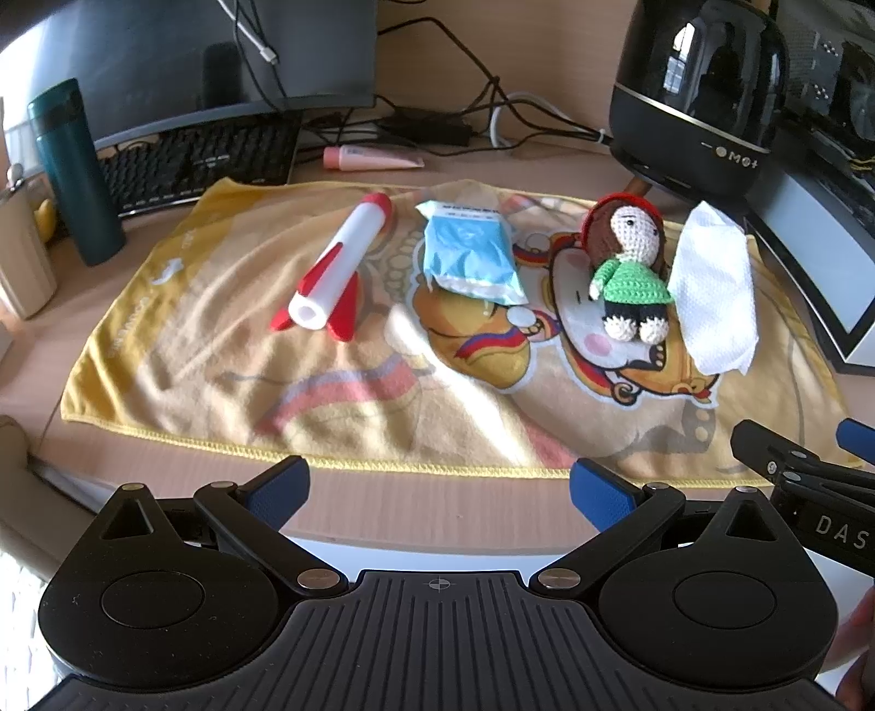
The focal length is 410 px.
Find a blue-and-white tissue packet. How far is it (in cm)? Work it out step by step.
Position in the image: (470, 254)
Edges: (423, 258), (512, 249)
Size in the image = √((512 - 423)² + (258 - 249)²) = 89 px
Real size ≈ 6.5 cm
Distance = focal length × real size / size in the image = 410 × 6.5 / 89 = 29.9 cm
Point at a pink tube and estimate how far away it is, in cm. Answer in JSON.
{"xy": [372, 159], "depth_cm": 44.1}
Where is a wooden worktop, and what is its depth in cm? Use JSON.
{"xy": [437, 519], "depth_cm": 20.2}
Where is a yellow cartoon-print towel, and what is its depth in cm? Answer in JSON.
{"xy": [181, 350], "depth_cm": 26.1}
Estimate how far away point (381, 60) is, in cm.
46.5
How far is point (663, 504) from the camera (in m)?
0.081
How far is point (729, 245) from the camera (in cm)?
26.1
